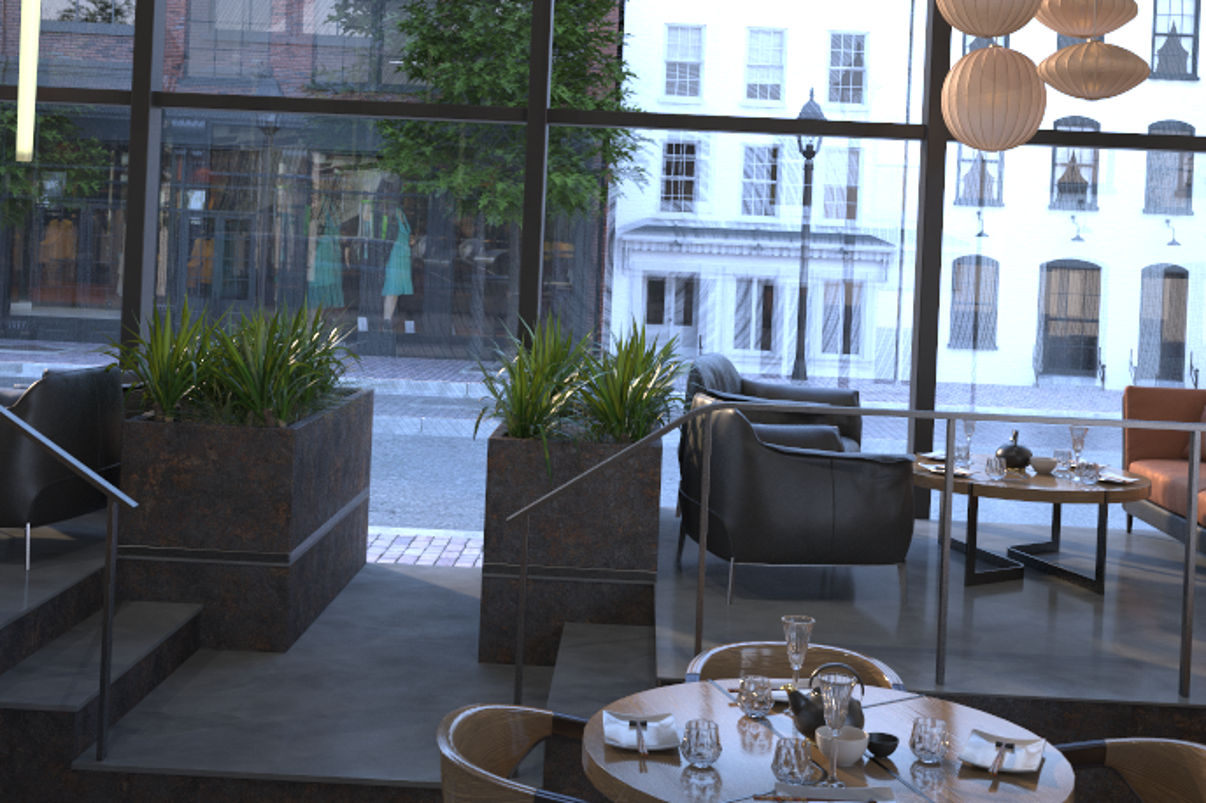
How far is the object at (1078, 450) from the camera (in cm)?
658.6
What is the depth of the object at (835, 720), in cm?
327.0
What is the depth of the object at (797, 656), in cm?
377.9
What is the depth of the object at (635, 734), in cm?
350.6
